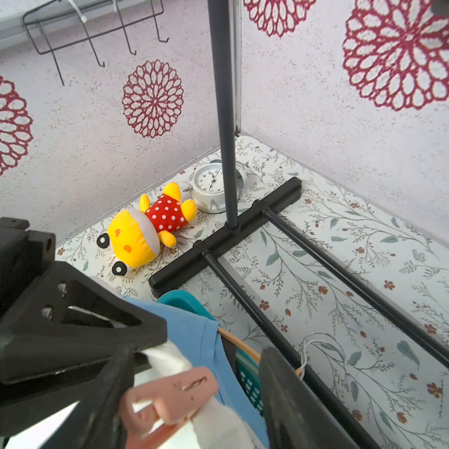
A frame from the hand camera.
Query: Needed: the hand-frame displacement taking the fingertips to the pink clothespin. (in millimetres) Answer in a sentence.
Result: The fingertips will meet the pink clothespin after a gripper-frame move of 9 mm left, 24 mm down and 4 mm forward.
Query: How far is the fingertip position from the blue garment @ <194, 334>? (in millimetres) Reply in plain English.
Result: Straight-line range from the fingertips to the blue garment: 218 mm.
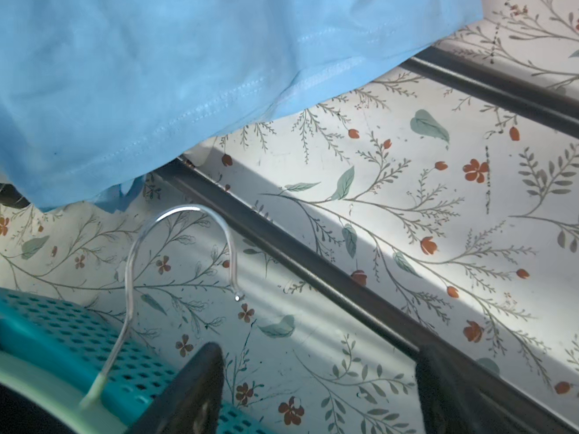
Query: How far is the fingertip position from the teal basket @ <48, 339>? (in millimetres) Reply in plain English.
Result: Straight-line range from the fingertips to the teal basket: 137 mm.
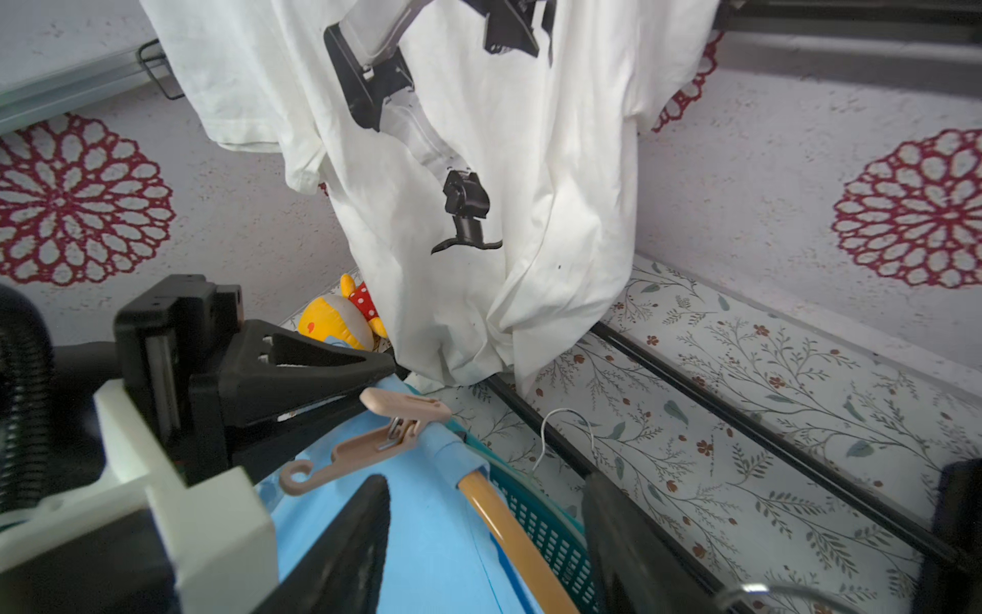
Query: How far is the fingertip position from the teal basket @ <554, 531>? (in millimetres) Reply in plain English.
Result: Straight-line range from the fingertips to the teal basket: 242 mm.
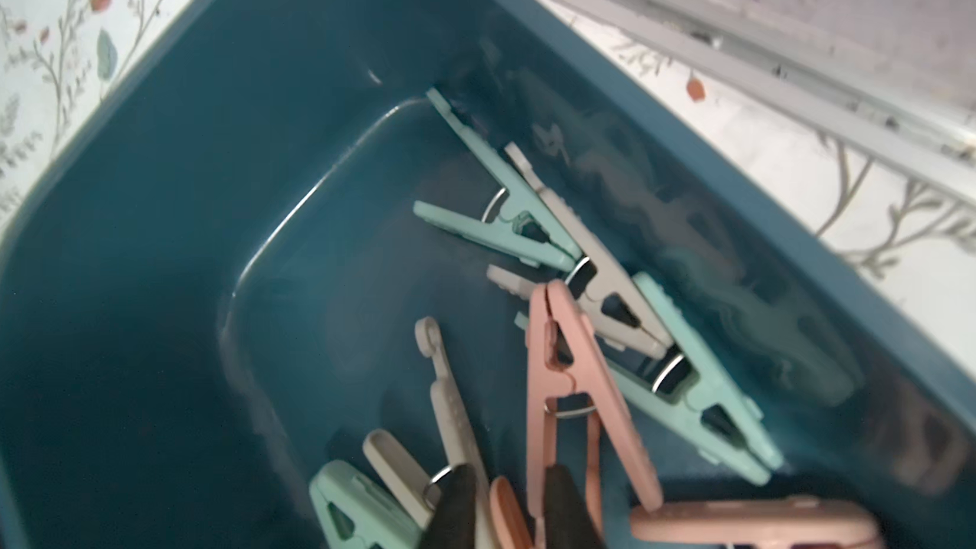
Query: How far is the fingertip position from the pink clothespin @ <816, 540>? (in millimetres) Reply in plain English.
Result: Straight-line range from the fingertips to the pink clothespin @ <816, 540>: 77 mm.
